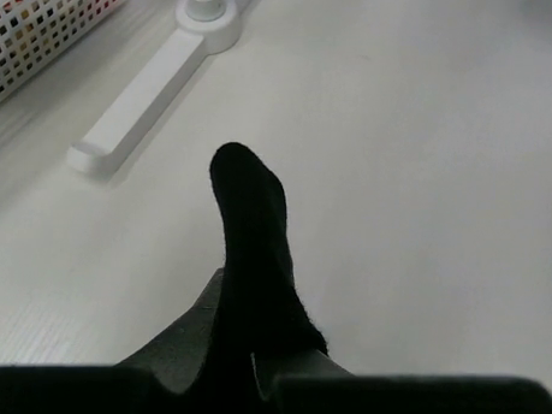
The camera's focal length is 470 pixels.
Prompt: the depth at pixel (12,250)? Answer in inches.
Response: It's about 12.7 inches away.

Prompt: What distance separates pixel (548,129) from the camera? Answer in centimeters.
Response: It's about 38.7 centimeters away.

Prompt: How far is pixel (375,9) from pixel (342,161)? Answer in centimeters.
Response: Approximately 18.2 centimeters.

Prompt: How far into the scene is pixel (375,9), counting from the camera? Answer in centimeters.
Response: The depth is 45.4 centimeters.

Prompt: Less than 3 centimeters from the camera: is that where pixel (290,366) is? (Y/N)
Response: N.

